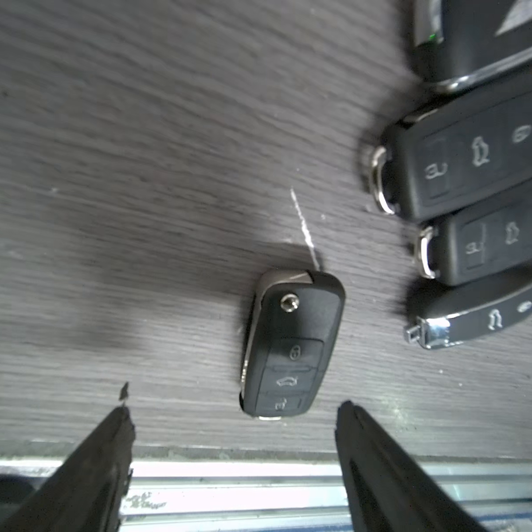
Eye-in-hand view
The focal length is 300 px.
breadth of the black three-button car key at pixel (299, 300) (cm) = 3
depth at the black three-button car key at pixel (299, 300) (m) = 0.10
